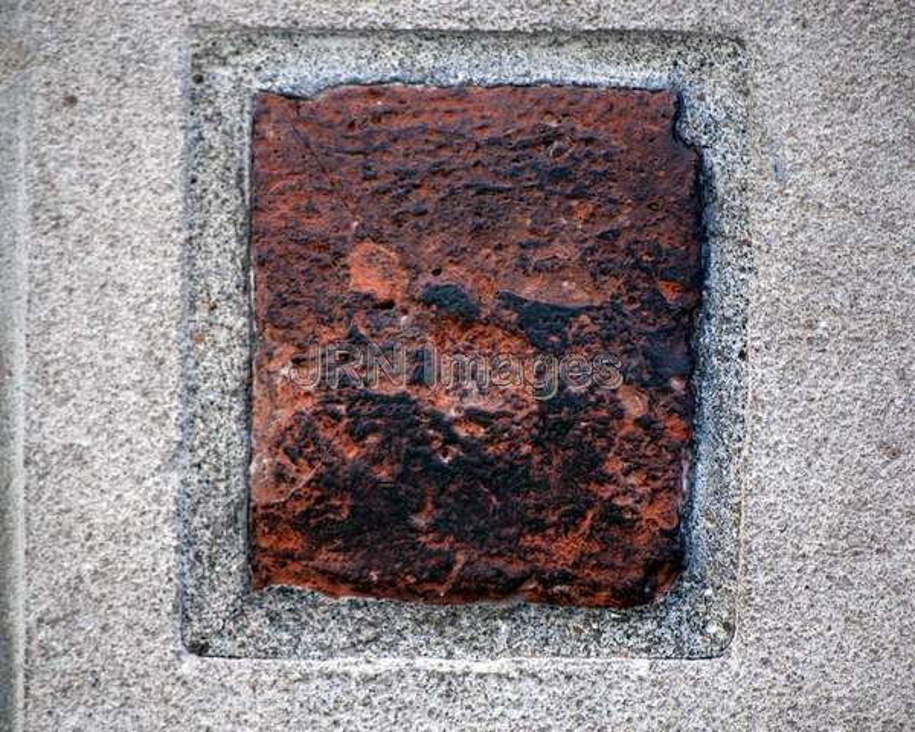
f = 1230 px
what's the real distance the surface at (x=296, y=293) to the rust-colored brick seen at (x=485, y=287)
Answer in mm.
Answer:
74 mm
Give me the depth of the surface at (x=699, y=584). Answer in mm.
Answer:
500 mm
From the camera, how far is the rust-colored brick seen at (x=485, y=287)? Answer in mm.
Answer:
482 mm
